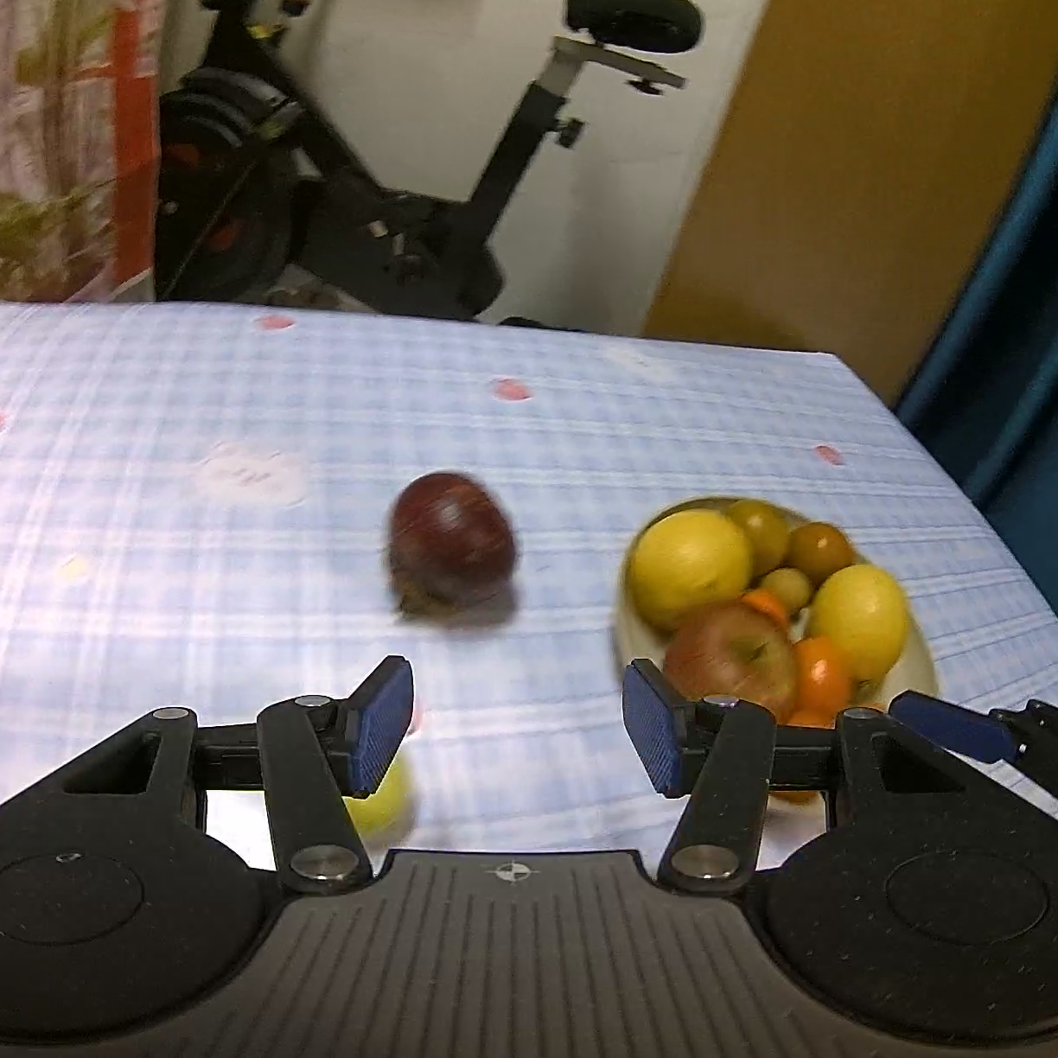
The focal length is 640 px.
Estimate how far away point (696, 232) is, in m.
0.603
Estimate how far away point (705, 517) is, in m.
0.290
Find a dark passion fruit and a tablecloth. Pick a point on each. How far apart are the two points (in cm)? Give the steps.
Dark passion fruit: pixel (451, 538), depth ≈ 25.4 cm
Tablecloth: pixel (95, 540), depth ≈ 26.1 cm
Offset in the image plane ≈ 17.5 cm
Depth offset = 26.1 - 25.4 = 0.7 cm
Distance = sqrt(offset in the image plane^2 + depth offset^2) = sqrt(17.5^2 + 0.7^2) = 17.5 cm
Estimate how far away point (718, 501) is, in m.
0.344
